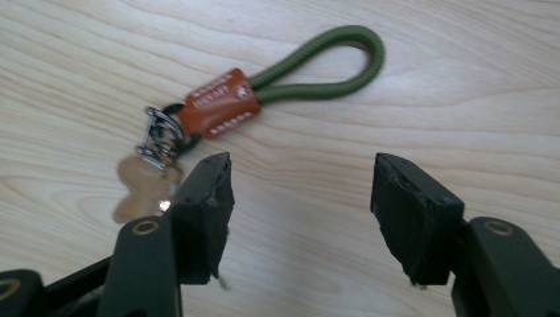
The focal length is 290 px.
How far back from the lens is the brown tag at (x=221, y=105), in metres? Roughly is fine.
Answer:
0.14 metres
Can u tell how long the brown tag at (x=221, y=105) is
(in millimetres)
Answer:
38 millimetres
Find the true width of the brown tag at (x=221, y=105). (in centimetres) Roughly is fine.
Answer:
2 centimetres
